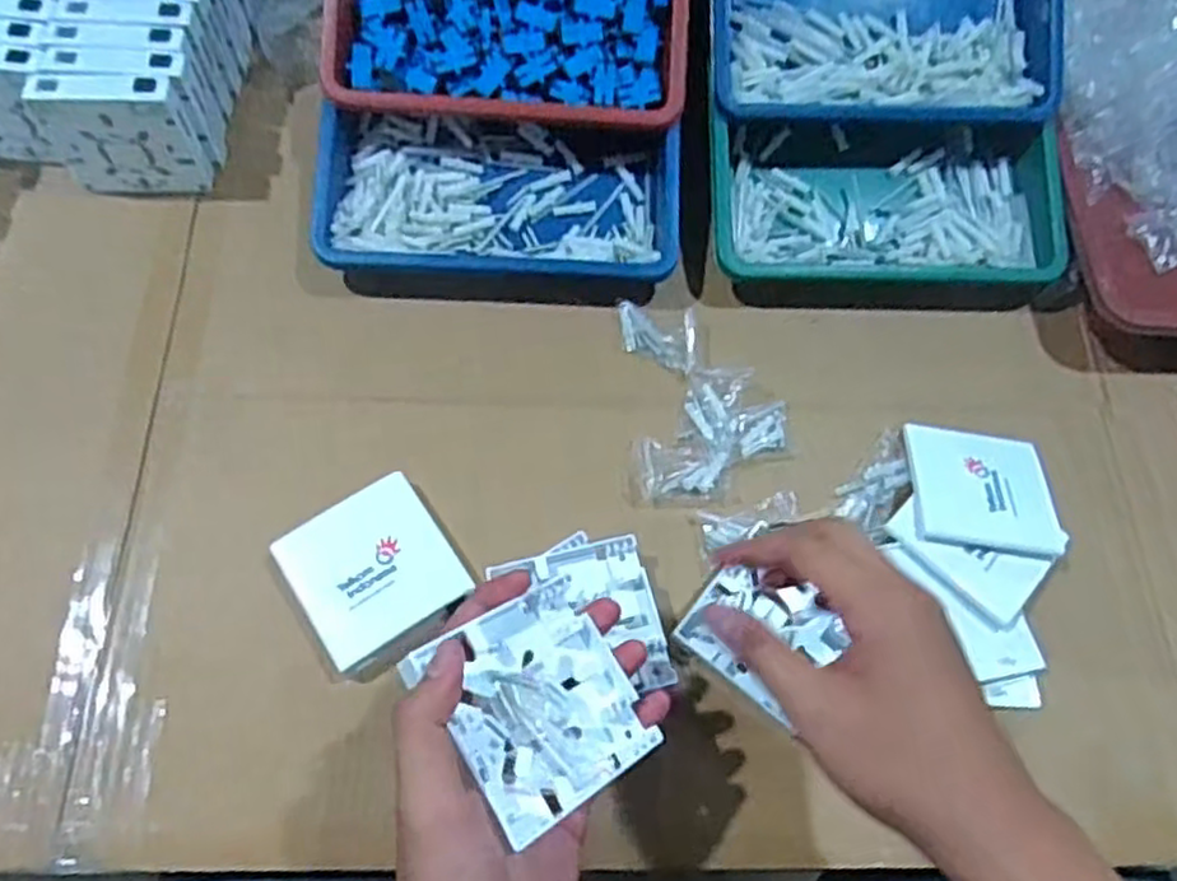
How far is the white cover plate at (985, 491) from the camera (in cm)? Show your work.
Edge pixels: (904, 425), (1064, 552)
Actual span ≈ 12.4 cm
Span in pixels = √((1064 - 904)² + (552 - 425)²) = 204 px
Focal length ≈ 860 px
Distance = focal length × actual span / span in pixels = 860 × 12.4 / 204 = 52.3 cm
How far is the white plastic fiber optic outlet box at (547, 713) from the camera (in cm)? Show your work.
Edge pixels: (478, 617), (594, 796)
Actual span ≈ 9.1 cm
Span in pixels = √((594 - 478)² + (796 - 617)²) = 213 px
Distance = focal length × actual span / span in pixels = 860 × 9.1 / 213 = 36.7 cm
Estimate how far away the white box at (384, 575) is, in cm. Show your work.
Edge pixels: (308, 623), (450, 538)
Actual span ≈ 9.5 cm
Span in pixels = √((450 - 308)² + (623 - 538)²) = 165 px
Distance = focal length × actual span / span in pixels = 860 × 9.5 / 165 = 49.5 cm
